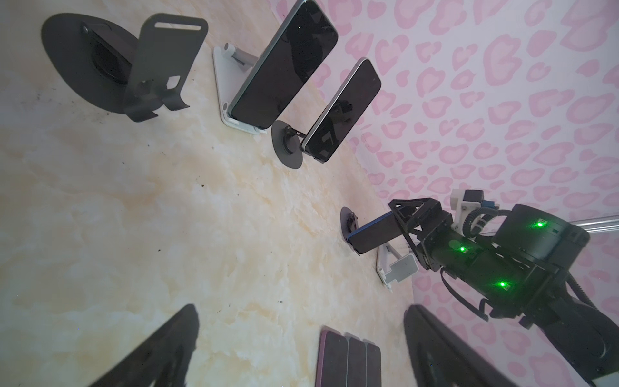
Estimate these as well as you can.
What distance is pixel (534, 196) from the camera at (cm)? The depth is 67.4 cm.
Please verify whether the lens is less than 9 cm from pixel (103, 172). Nope.
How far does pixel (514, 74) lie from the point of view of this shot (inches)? That's 19.0 in.
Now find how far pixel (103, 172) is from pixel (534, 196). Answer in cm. 101.9 cm or so.
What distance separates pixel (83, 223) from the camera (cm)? It's 15.6 cm away.
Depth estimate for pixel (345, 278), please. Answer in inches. Roughly 17.2 in.
